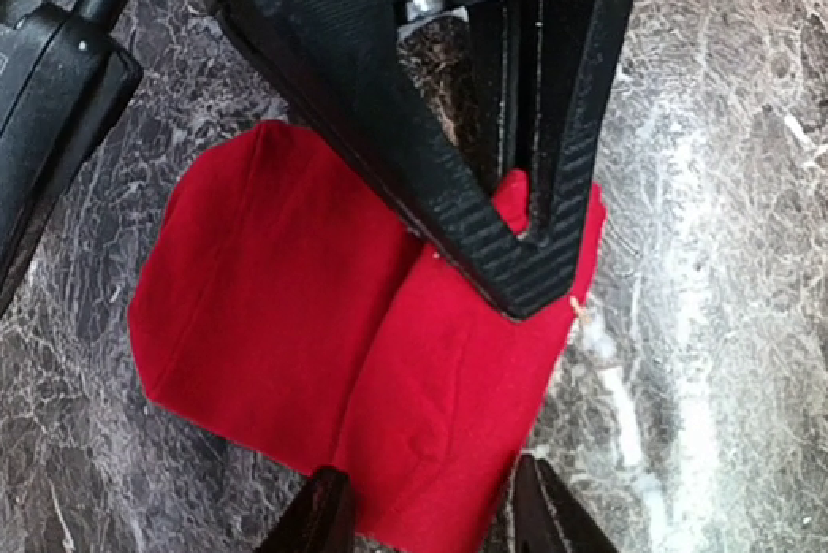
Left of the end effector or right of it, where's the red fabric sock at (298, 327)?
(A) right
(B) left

B

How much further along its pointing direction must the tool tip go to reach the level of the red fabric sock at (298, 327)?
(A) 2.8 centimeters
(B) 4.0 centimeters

B

